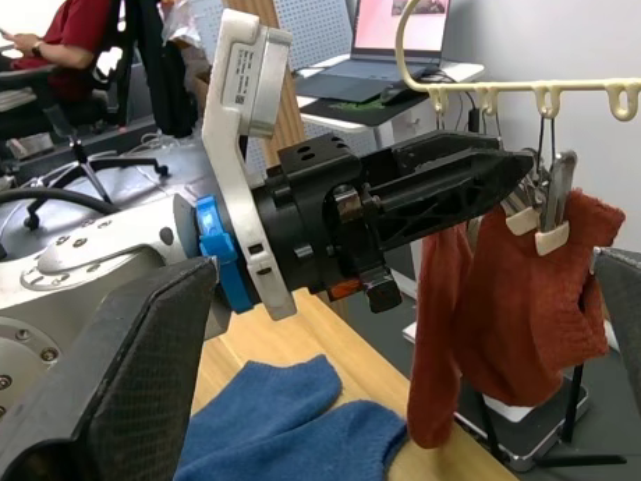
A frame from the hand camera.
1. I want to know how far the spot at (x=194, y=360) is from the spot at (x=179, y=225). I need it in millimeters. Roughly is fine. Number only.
134
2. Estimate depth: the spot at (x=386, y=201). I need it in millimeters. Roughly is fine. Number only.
216
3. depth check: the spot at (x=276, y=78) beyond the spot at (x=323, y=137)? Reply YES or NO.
NO
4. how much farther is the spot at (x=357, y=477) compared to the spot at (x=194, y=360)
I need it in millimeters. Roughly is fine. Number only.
284
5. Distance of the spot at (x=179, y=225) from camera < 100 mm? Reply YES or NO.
NO
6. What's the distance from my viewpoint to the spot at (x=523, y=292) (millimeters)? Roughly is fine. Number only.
286
